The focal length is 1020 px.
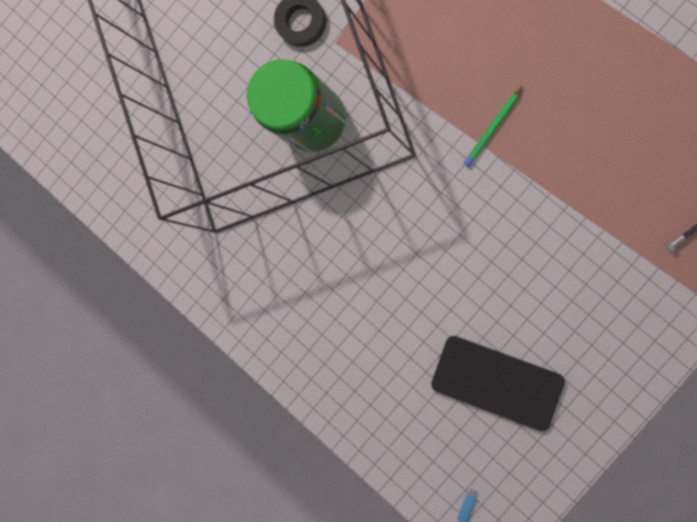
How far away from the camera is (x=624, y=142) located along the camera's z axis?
1.134m

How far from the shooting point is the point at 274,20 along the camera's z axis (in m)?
1.212

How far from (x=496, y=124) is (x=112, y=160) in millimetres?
477

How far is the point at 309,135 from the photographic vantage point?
1121 millimetres

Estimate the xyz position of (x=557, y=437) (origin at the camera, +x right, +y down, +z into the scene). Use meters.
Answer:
(0.234, 0.198, 1.133)

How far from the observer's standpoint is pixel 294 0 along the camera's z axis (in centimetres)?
120.8

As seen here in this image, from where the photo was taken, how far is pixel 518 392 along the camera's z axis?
1.137m

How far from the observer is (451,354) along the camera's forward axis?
3.792 ft

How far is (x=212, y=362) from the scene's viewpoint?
193.4 cm

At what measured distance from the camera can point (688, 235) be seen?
110.6cm

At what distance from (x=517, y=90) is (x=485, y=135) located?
63 millimetres

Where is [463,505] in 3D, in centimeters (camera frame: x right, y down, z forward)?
(13.0, 27.7, 114.6)

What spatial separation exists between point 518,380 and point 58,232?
1.183 meters

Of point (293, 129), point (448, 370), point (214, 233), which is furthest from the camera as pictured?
point (214, 233)

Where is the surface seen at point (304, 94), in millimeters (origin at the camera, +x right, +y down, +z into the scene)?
(-46, -175, 1065)

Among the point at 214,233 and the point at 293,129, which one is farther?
the point at 214,233

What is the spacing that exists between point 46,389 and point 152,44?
3.203 feet

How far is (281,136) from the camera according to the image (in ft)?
3.652

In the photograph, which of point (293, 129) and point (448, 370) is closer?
point (293, 129)

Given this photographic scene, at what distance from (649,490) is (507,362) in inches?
29.59

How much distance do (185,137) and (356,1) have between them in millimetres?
266

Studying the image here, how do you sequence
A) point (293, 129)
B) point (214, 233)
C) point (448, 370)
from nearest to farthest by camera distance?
point (293, 129)
point (448, 370)
point (214, 233)
